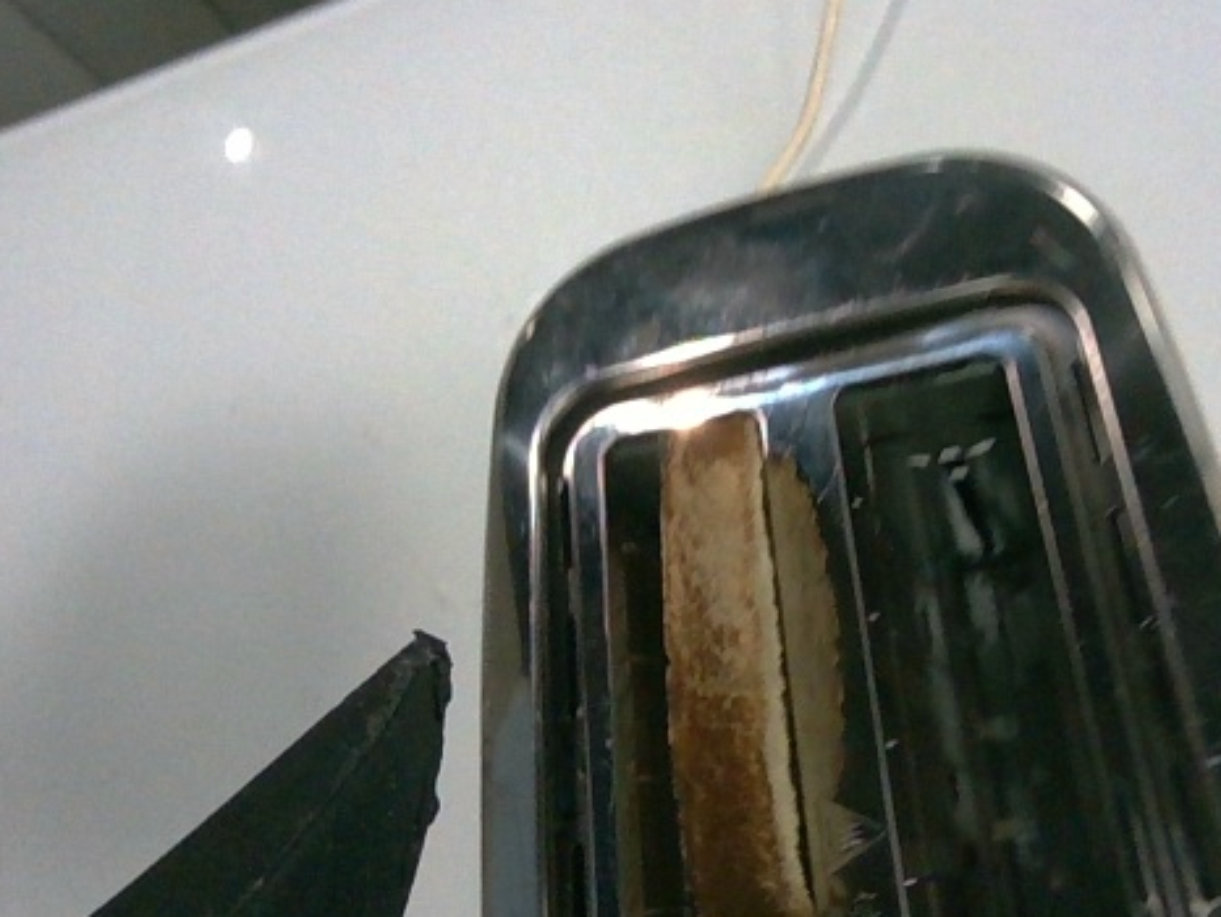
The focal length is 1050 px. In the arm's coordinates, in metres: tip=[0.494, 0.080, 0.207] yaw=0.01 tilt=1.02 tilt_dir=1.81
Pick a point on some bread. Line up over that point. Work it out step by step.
Bread: pixel (740, 527)
Where the gripper would land: (1058, 849)
Offset right in the image ≈ -0.032 m
Offset up in the image ≈ 0.037 m
Image right, in the arm's axes = (cos(yaw), sin(yaw)) = (cos(0.01), sin(0.01)) = (1.000, 0.010)
Image up, in the arm's axes = (-sin(yaw), cos(yaw)) = (-0.010, 1.000)
Move = offset right · image right + offset up · image up = -0.032 · (1.000, 0.010) + 0.037 · (-0.010, 1.000) = (-0.032, 0.037) m
Target = tip + move = (0.494, 0.080) + (-0.032, 0.037) = (0.462, 0.117) m
Distance to move = √((-0.032)² + 0.037²) = 0.049 m
Lined up before moving (within 0.02 m)? 0.049 ≥ 0.02, so no
